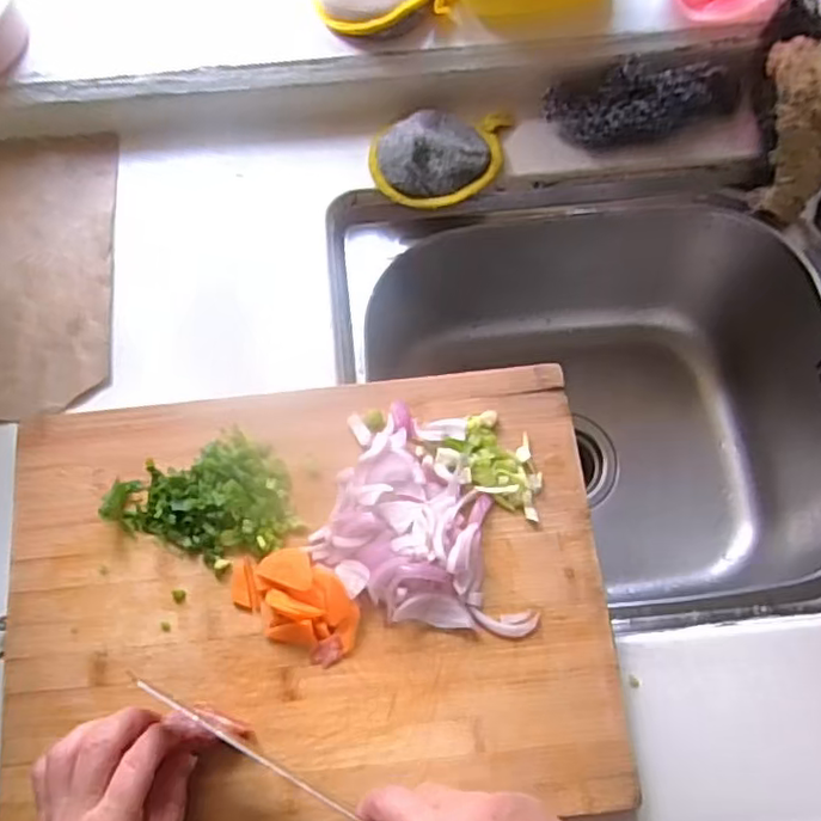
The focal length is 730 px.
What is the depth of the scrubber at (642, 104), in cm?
60.3
